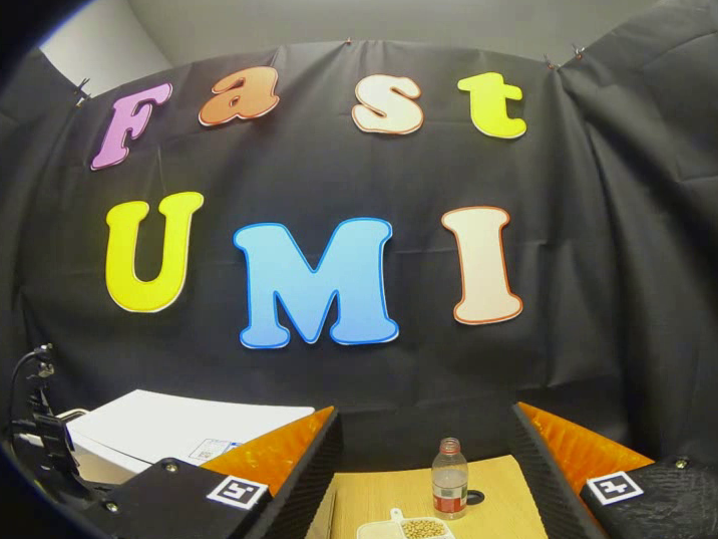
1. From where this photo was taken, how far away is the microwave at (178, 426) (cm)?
roughly 38.7 cm
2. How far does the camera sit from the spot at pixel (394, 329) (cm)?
roughly 66.7 cm
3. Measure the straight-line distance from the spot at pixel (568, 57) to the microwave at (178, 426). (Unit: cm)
roughly 148.8 cm
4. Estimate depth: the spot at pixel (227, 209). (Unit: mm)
roughly 668 mm
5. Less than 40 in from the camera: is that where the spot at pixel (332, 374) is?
yep
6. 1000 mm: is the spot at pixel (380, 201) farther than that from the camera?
nope
